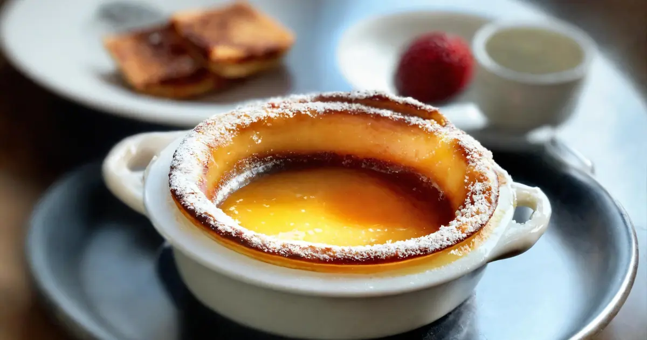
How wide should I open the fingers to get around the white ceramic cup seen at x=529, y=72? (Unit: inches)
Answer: 2.4 inches
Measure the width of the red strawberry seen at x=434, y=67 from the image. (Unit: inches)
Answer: 1.6 inches
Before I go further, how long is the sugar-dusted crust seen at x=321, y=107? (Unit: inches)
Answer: 4.3 inches
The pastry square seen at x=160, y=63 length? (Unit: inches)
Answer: 2.5 inches
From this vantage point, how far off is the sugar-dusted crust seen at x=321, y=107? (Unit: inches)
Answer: 14.2 inches
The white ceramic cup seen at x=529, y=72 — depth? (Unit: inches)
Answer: 19.6 inches
